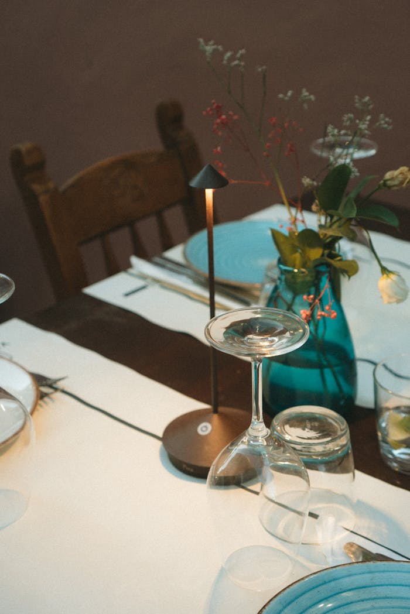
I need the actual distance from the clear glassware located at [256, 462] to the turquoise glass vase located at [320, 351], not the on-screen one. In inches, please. about 7 in
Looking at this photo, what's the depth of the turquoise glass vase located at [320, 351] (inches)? about 37 in
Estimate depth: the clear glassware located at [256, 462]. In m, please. about 0.79 m
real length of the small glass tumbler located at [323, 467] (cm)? about 10 cm
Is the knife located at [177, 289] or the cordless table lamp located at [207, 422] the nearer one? the cordless table lamp
